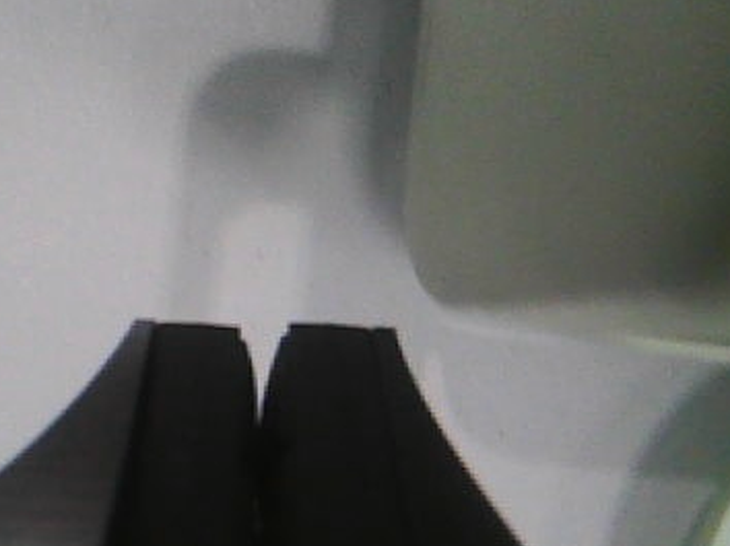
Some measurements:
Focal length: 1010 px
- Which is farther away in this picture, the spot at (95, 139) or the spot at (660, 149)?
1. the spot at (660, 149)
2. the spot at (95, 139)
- 2. the spot at (95, 139)
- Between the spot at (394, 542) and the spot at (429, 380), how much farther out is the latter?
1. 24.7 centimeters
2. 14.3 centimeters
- 1. 24.7 centimeters
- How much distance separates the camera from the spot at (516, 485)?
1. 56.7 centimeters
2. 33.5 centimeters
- 2. 33.5 centimeters
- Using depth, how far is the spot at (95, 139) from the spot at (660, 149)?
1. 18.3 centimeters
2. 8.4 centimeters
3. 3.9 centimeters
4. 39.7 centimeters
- 1. 18.3 centimeters
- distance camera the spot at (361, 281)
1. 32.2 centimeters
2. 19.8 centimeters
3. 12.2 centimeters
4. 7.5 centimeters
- 1. 32.2 centimeters
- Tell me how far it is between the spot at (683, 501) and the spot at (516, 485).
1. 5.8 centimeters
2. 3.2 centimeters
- 1. 5.8 centimeters
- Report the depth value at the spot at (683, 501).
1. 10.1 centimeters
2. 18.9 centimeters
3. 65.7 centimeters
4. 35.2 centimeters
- 4. 35.2 centimeters
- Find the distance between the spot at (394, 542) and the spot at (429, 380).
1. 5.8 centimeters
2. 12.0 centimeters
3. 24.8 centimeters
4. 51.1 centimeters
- 3. 24.8 centimeters
